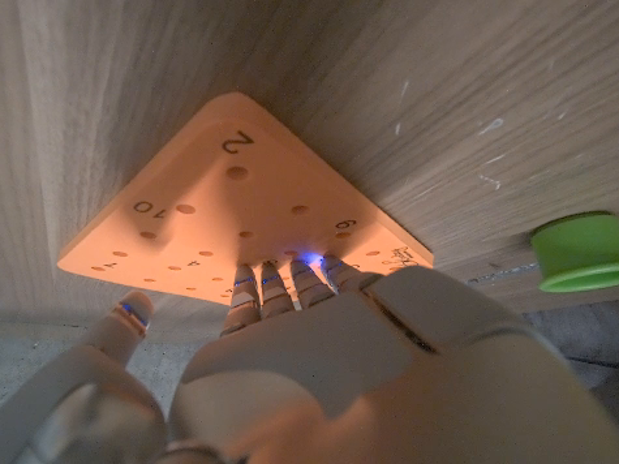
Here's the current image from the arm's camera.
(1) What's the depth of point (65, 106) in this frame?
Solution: 7.9 centimetres
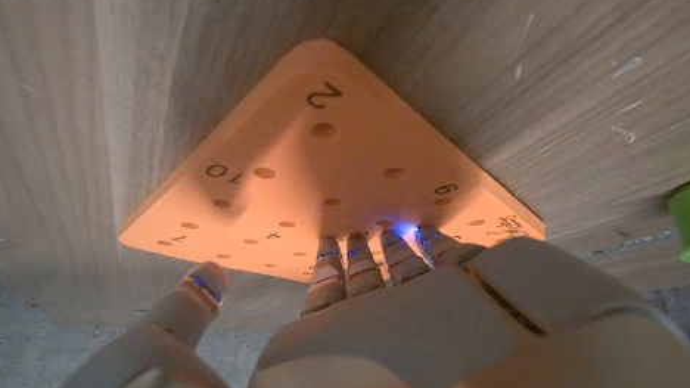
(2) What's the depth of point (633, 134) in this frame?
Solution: 9.8 centimetres
